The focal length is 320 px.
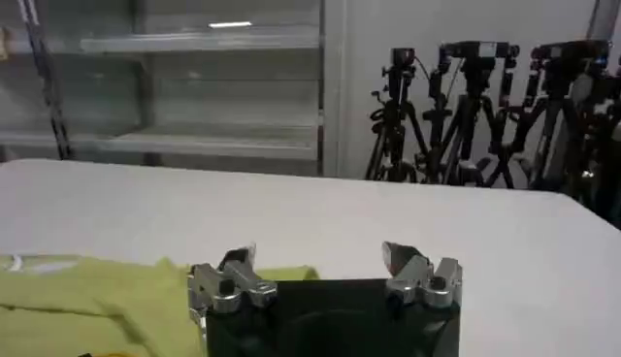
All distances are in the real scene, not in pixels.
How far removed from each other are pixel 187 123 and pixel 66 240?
3.983ft

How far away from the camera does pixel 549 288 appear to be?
1.063ft

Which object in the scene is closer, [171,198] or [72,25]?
[171,198]

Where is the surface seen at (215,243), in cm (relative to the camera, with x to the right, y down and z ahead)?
(-12.6, 7.5, 41.1)

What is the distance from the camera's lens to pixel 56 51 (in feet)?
3.590

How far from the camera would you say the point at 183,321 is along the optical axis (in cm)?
27.8

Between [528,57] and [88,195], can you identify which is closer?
[88,195]

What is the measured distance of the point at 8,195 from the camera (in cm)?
56.6

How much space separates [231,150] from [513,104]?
1184 mm

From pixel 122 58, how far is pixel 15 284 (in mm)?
1348

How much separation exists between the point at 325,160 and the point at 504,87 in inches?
29.25

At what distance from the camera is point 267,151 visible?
1111 millimetres

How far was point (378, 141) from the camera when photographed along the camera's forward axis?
122.2 cm

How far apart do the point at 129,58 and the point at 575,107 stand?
68.62 inches

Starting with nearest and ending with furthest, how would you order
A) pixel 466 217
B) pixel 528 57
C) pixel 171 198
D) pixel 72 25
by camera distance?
1. pixel 466 217
2. pixel 171 198
3. pixel 72 25
4. pixel 528 57

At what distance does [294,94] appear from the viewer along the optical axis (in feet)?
4.627

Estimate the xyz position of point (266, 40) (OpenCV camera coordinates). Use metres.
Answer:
(-0.154, -0.463, 1.028)

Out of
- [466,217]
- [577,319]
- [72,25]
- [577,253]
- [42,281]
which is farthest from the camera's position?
[72,25]

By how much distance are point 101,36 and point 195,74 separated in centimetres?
37.3

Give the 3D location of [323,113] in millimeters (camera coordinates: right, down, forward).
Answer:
(27, -213, 959)

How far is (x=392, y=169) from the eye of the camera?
3.640 ft

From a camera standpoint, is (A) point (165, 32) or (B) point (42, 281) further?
(A) point (165, 32)

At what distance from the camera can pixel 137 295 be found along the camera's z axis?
310 mm
